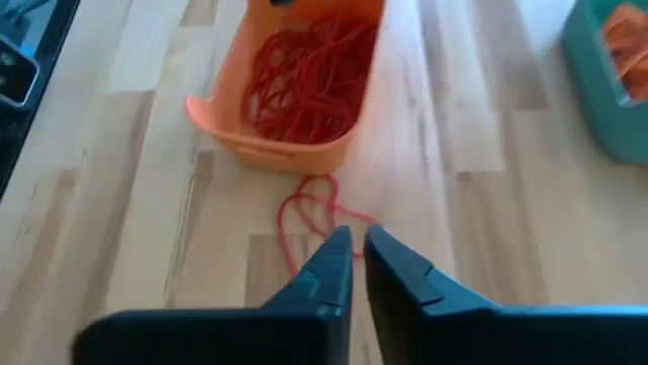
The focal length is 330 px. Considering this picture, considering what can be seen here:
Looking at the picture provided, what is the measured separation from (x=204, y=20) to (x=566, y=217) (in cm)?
32.5

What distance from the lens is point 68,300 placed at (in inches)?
8.08

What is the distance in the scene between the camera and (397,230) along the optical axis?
8.48 inches

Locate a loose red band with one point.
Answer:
[309,217]

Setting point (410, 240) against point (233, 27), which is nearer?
point (410, 240)

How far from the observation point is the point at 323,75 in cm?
25.0

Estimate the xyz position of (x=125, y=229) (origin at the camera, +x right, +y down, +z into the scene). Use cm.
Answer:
(-13.9, 3.1, 22.2)

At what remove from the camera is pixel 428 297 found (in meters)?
0.06

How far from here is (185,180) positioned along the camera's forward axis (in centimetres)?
23.4

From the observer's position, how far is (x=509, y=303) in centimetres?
19.6

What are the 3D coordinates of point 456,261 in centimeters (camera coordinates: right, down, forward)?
(7.9, 4.9, 20.7)

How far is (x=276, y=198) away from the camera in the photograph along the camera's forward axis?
227 millimetres

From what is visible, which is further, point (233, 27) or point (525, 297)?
point (233, 27)

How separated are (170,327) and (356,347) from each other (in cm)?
17.8

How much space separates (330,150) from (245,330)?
161 millimetres

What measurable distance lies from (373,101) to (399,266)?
0.20 m

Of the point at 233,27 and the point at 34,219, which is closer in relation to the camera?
the point at 34,219

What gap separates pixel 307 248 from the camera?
0.21 meters
